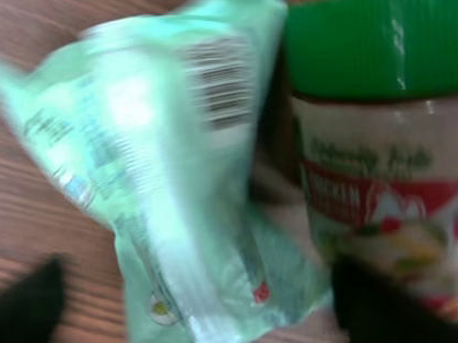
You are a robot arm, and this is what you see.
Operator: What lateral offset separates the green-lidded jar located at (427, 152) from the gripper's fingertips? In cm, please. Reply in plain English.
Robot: The left/right displacement of the green-lidded jar located at (427, 152) relative to the tool tip is 5.2 cm right.
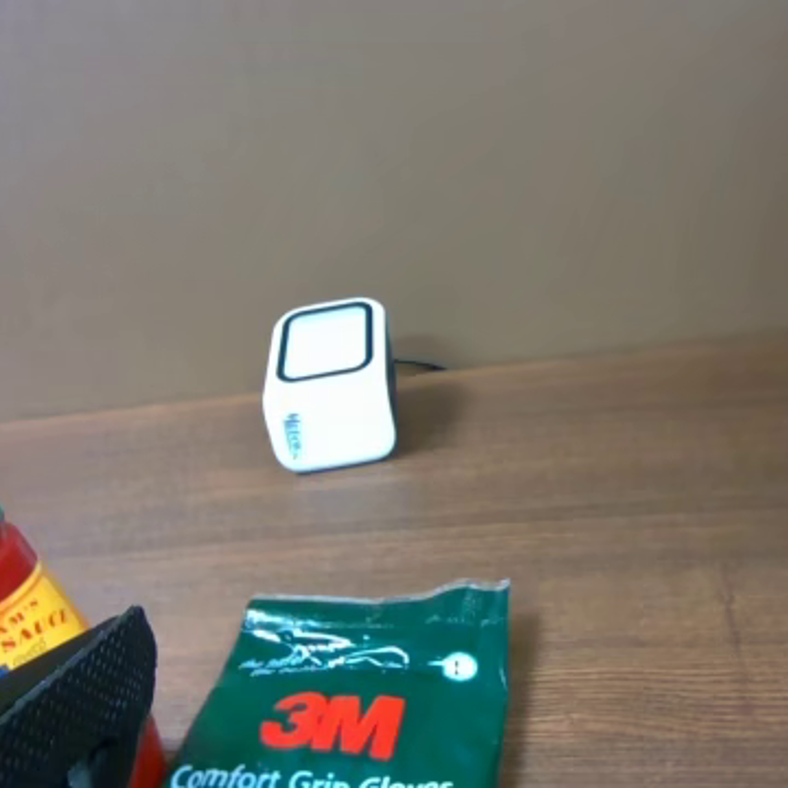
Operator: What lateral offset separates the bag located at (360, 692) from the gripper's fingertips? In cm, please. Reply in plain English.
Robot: The left/right displacement of the bag located at (360, 692) relative to the tool tip is 6.0 cm left.
